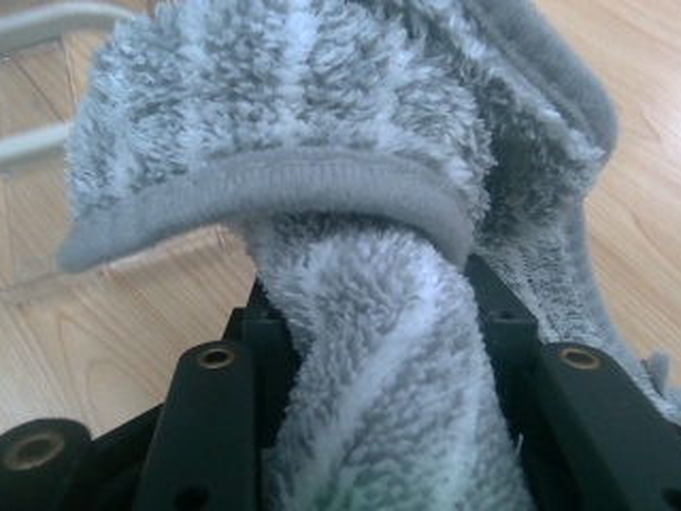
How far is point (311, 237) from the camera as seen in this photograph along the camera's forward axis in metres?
0.07

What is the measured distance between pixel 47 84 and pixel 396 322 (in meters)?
0.28

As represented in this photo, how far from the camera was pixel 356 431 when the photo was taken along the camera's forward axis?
63mm

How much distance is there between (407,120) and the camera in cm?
7.2

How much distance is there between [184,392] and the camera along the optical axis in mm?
64

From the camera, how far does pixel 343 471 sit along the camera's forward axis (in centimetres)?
6.2

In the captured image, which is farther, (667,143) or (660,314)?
(667,143)

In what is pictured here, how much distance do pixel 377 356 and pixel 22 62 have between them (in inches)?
11.95

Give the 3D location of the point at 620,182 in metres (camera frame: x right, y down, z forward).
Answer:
(0.143, -0.038, 0.239)

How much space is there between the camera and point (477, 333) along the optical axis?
7.5 centimetres

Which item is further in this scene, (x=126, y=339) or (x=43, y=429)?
(x=126, y=339)

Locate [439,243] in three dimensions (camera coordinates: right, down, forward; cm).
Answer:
(1.6, -0.2, 7.4)

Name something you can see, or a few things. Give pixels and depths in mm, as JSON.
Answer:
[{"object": "grey striped fluffy cloth", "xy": [324, 160], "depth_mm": 68}]

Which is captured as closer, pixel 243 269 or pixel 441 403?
pixel 441 403

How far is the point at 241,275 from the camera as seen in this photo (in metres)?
0.22

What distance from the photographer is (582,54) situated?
0.889 feet
